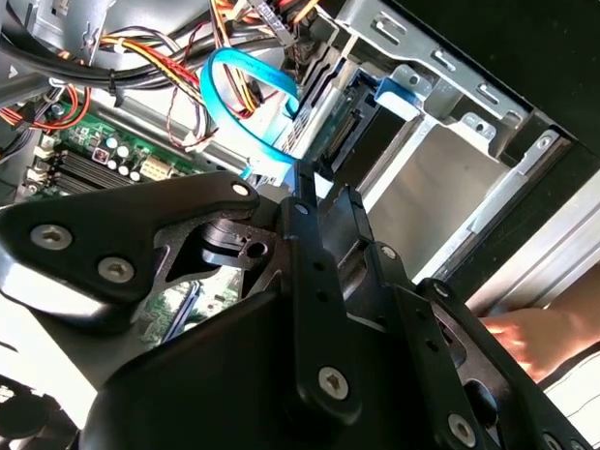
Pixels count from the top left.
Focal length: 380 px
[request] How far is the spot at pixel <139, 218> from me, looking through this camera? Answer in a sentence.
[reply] The camera is separated from the spot at pixel <139, 218> by 3.3 inches.
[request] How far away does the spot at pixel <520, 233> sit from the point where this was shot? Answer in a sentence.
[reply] The camera sees the spot at pixel <520, 233> at a depth of 6.5 inches.
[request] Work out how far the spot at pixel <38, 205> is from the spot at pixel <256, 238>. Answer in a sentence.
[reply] A string stretched from the spot at pixel <38, 205> to the spot at pixel <256, 238> would measure 2.2 inches.
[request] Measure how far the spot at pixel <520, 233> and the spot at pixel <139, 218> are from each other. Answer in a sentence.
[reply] The Euclidean distance from the spot at pixel <520, 233> to the spot at pixel <139, 218> measures 6.0 inches.
